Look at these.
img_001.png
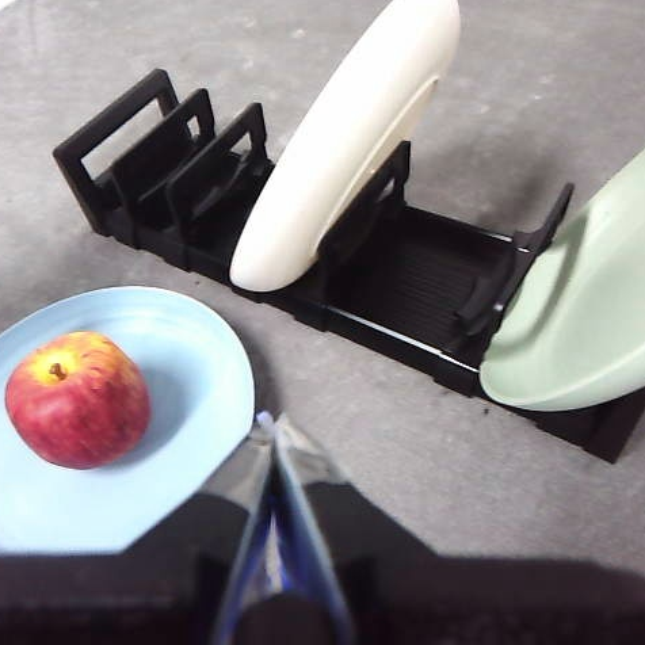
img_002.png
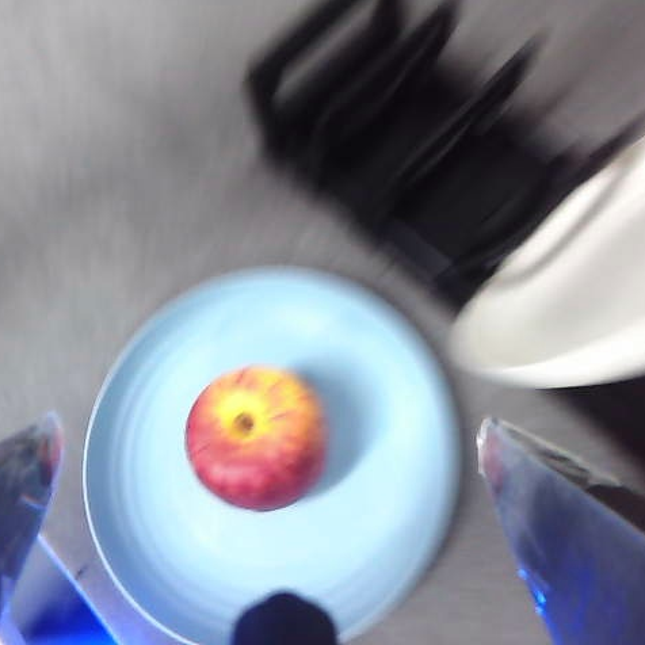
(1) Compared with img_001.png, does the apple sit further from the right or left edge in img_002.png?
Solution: Left
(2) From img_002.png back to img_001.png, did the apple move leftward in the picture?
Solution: Yes
